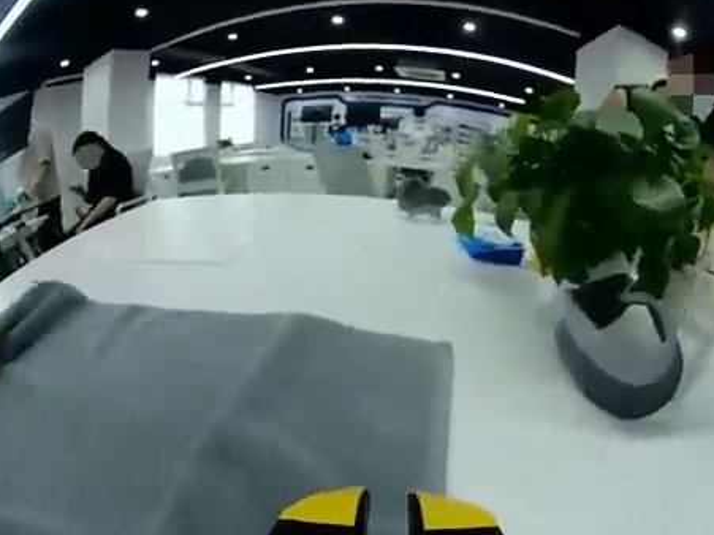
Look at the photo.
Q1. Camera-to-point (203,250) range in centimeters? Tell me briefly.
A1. 55.7 centimeters from the camera.

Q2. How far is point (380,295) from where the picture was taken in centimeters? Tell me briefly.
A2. Roughly 40.9 centimeters.

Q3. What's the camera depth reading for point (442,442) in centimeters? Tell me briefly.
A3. Looks like 20.4 centimeters.

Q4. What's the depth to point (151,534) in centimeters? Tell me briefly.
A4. I'd estimate 12.1 centimeters.

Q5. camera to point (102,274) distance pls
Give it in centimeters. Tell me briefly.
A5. It's about 47.7 centimeters away.

